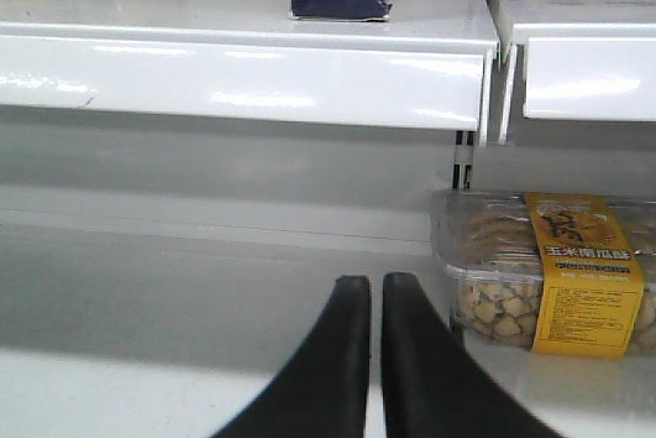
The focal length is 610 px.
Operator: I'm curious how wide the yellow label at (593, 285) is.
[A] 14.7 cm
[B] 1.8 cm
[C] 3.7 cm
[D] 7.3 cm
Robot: [D]
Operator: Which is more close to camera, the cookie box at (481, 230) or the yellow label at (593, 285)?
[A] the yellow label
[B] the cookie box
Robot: [A]
